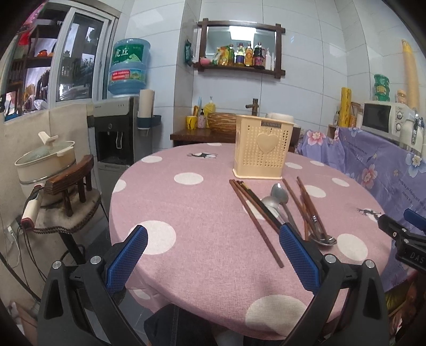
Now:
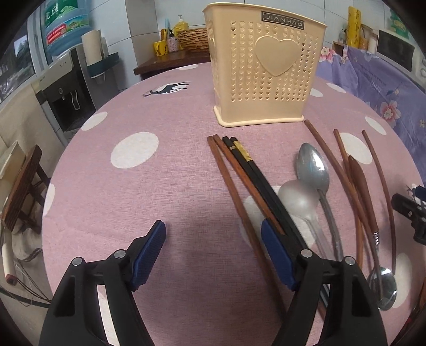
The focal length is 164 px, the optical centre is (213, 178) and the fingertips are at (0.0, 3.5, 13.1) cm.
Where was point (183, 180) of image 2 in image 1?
[217, 192]
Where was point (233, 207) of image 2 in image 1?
[240, 202]
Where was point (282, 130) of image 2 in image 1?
[267, 182]
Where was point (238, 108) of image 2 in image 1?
[246, 169]
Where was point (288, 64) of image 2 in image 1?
[272, 147]
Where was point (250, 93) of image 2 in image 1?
[252, 161]
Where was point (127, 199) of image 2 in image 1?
[188, 194]
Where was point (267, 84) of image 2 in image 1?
[261, 157]
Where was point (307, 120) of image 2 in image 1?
[284, 179]
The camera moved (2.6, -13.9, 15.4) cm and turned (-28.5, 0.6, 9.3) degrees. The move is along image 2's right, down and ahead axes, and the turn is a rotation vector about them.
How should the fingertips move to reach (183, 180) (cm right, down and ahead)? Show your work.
Match in image 1: (217, 192)
Lens distortion: small
With the camera's turn undone = (217, 192) rotated by (28.5, -0.6, -9.3) degrees = (211, 106)
Shift in y = 106 − 180 = -74 px
Pixels from centre = 106 − 178 = -72 px
Depth = (focal length × move down − pixels from centre × move ahead) / shift = (164 × (-13.9) − (-72) × 15.4) / (-74) = (-2279.6 − (-1108.8)) / (-74) = -1170.8 / (-74) = 15.8 cm
Right of the camera = (x − centre x) × depth / focal length = (183 − 213) × 15.8 / 164 = -2.9 cm
Down from the camera = (y − centre y) × depth / focal length = (180 − 178) × 15.8 / 164 = 0.2 cm
From the fingertips = (right, down, depth) − fingertips = (-2.9, 0.2, 15.8) − (0.0, 3.5, 13.1) = (-2.9, -3.3, 2.7) cm
If I closed now, would that point be between the fingertips? no
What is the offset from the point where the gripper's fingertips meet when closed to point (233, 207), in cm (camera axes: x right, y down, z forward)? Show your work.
Match in image 1: (240, 202)
Lens distortion: small
With the camera's turn undone = (240, 202) rotated by (28.5, -0.6, -9.3) degrees = (237, 113)
Shift in y = 113 − 207 = -94 px
Pixels from centre = 113 − 178 = -65 px
Depth = (focal length × move down − pixels from centre × move ahead) / shift = (164 × (-13.9) − (-65) × 15.4) / (-94) = (-2279.6 − (-1001)) / (-94) = -1278.6 / (-94) = 13.6 cm
Right of the camera = (x − centre x) × depth / focal length = (233 − 213) × 13.6 / 164 = 1.7 cm
Down from the camera = (y − centre y) × depth / focal length = (207 − 178) × 13.6 / 164 = 2.4 cm
From the fingertips = (right, down, depth) − fingertips = (1.7, 2.4, 13.6) − (0.0, 3.5, 13.1) = (1.7, -1.1, 0.5) cm
If I closed now, would that point be between the fingertips? maybe
